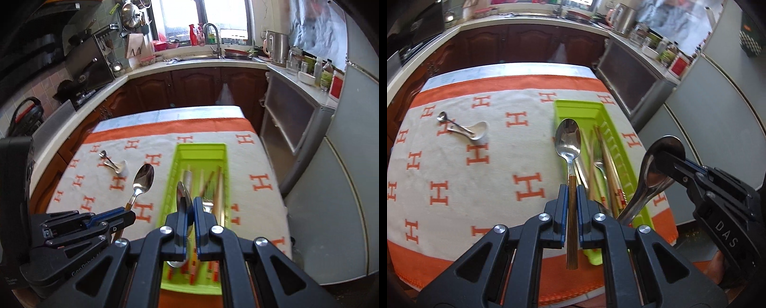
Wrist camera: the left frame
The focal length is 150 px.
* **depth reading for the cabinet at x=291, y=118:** 61.8 cm
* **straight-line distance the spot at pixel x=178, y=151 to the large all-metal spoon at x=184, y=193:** 22.7 cm
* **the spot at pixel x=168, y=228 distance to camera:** 7.9 cm
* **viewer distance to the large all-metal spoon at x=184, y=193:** 11.8 cm
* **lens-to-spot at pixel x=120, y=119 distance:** 58.7 cm
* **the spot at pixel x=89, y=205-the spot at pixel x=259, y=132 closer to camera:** the spot at pixel x=89, y=205
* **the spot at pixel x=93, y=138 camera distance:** 51.4 cm
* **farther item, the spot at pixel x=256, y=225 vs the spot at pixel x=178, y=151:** the spot at pixel x=178, y=151
